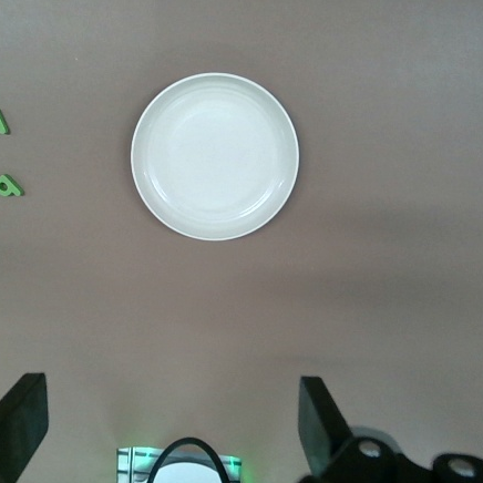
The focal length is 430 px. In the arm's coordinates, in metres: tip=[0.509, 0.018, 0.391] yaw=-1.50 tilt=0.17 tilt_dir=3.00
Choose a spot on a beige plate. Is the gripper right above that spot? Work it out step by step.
Beige plate: at (215, 156)
Spot straight below the gripper: (204, 191)
Gap right in the image ≈ 0.014 m
Gap up in the image ≈ 0.043 m
Image right, in the arm's axes = (cos(yaw), sin(yaw)) = (cos(-1.50), sin(-1.50)) = (0.071, -0.997)
Image up, in the arm's axes = (-sin(yaw), cos(yaw)) = (0.997, 0.071)
Move = gap right * image right + gap up * image up = 0.014 * (0.071, -0.997) + 0.043 * (0.997, 0.071) = (0.044, -0.011) m
Target = tip + move = (0.509, 0.018) + (0.044, -0.011) = (0.553, 0.007) m
Length of the move = sqrt(0.044^2 + (-0.011)^2) = 0.045 m
Lined up (within 0.02 m)? 0.045 >= 0.02, so no
